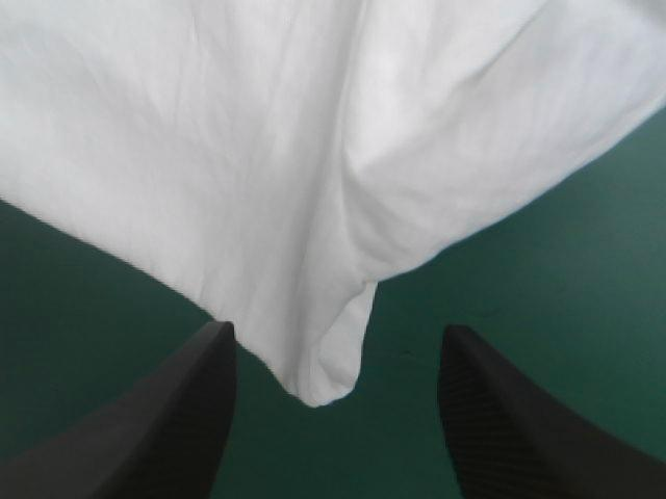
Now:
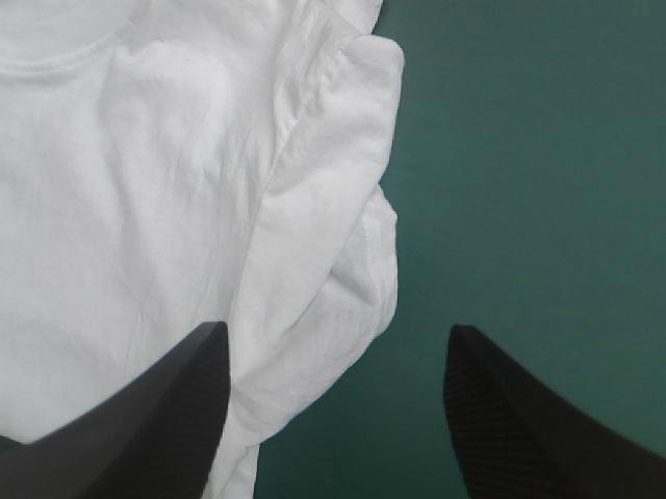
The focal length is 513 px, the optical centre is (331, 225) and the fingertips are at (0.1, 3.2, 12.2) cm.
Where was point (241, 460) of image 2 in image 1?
[355, 297]
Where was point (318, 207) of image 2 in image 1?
out of view
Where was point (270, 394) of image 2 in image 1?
[418, 200]
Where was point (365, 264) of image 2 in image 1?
out of view
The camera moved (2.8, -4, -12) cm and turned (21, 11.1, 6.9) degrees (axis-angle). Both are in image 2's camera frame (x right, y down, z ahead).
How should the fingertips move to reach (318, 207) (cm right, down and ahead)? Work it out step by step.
Same point in image 1: out of view, so can't triangulate
Depth by eye: about 25.2 cm
Right of the camera = (x - centre x) * depth / focal length = (318 - 331) * 25.2 / 513 = -0.6 cm
Down from the camera = (y - centre y) * depth / focal length = (207 - 225) * 25.2 / 513 = -0.9 cm
Offset = (right, down, depth) - fingertips = (-0.6, -0.9, 25.2) - (0.1, 3.2, 12.2) = (-0.7, -4.1, 13.0) cm
Between the fingers? no
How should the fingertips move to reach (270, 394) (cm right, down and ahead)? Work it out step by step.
Same point in image 1: (418, 200)
Lens distortion: small
With the camera's turn undone = (418, 200) rotated by (-21, -11.1, -6.9) degrees = (327, 388)
Disparity in x = 327 - 270 = 57 px
Pixels from centre = 327 - 331 = -4 px
Depth = (focal length * move right - pixels from centre * move ahead) / disparity = (513 * 2.8 - (-4) * (-12)) / 57 = (1436.4 - 48) / 57 = 1388.4 / 57 = 24.4 cm
Right of the camera = (x - centre x) * depth / focal length = (270 - 331) * 24.4 / 513 = -2.9 cm
Down from the camera = (y - centre y) * depth / focal length = (394 - 225) * 24.4 / 513 = 8.0 cm
Offset = (right, down, depth) - fingertips = (-2.9, 8.0, 24.4) - (0.1, 3.2, 12.2) = (-3.0, 4.8, 12.2) cm
Between the fingers? no
